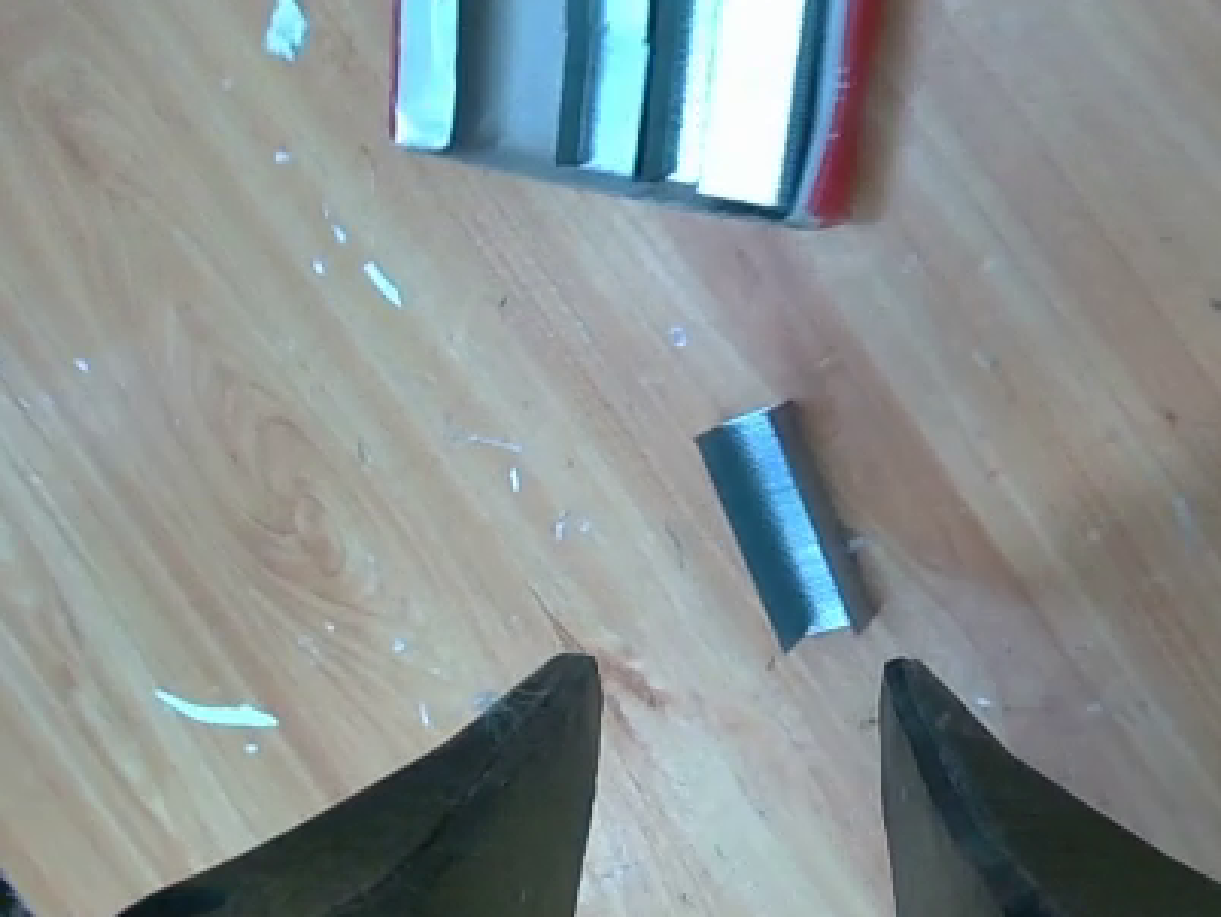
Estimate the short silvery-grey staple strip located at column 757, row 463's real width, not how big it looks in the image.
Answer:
1.5 cm
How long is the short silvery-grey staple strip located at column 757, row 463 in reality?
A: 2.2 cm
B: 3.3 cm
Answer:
B
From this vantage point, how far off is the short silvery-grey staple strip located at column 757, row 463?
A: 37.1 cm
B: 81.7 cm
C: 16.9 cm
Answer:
C
